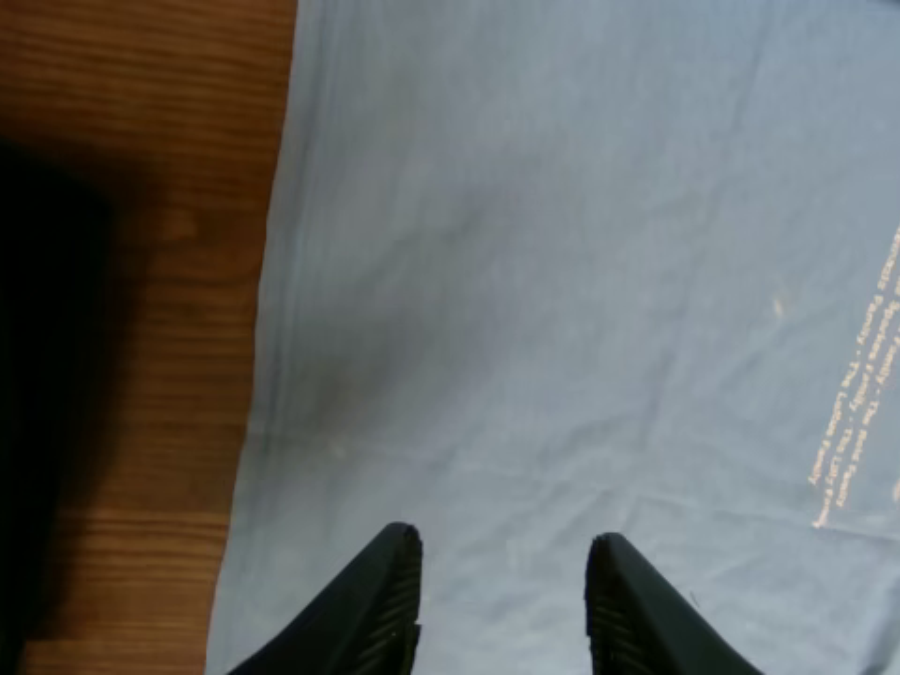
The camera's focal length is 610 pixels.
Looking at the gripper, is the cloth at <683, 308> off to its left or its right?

Should be right.

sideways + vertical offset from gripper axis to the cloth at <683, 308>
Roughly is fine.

Move 3 inches right and 1 inch down.

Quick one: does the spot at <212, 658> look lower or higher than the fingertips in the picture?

The spot at <212, 658> is lower in the picture.

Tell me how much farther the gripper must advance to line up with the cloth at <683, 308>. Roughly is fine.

That'd be 6 inches.

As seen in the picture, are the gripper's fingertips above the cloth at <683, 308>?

No.

